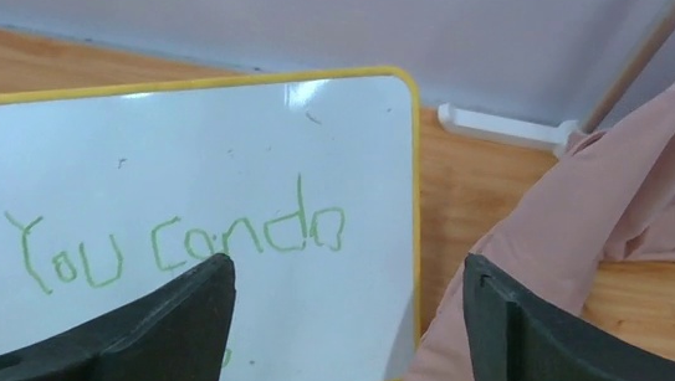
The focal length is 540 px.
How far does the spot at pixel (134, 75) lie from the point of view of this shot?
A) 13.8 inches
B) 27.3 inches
B
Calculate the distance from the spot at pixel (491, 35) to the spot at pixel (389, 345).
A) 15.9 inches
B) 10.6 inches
A
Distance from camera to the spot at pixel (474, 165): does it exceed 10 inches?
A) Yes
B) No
A
